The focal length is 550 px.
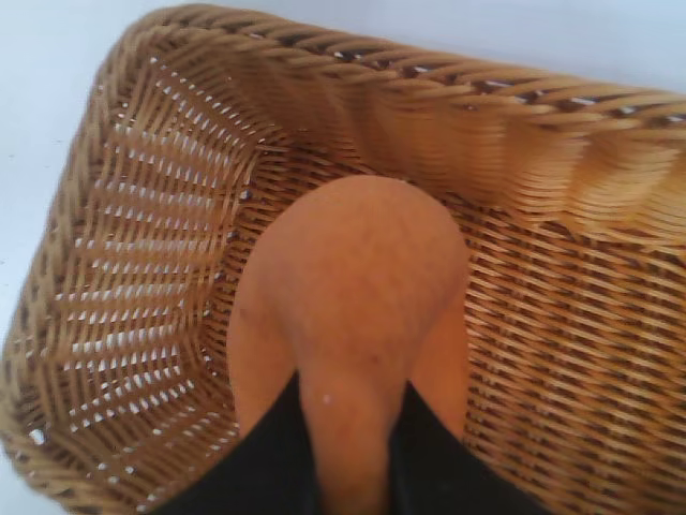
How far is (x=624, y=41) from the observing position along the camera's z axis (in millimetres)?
237

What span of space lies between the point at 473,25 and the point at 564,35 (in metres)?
0.041

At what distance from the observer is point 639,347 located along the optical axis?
21.2cm

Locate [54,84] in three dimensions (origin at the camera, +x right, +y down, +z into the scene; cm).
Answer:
(-17.7, -9.7, 33.6)

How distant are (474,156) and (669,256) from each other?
0.085 meters

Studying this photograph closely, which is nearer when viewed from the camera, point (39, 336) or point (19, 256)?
point (39, 336)

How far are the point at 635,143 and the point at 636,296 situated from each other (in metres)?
0.085

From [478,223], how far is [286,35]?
0.111 m

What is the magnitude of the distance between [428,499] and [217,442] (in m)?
0.189

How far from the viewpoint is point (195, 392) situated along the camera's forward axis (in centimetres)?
26.3

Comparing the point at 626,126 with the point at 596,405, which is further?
the point at 596,405

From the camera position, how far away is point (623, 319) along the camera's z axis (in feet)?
0.705

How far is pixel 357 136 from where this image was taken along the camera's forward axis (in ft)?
0.752

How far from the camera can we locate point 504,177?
20.7 cm

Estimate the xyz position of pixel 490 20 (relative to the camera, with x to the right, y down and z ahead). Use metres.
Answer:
(0.067, -0.104, 0.257)

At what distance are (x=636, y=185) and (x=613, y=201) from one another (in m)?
0.017

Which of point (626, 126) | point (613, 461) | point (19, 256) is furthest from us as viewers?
point (19, 256)

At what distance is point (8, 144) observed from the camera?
34.3 cm

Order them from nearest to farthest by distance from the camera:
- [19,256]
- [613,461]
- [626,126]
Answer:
[626,126], [613,461], [19,256]

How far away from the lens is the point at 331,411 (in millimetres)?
85

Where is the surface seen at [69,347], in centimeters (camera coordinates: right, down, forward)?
(-11.4, 4.2, 22.9)

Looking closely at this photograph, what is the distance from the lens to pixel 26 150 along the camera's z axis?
335mm
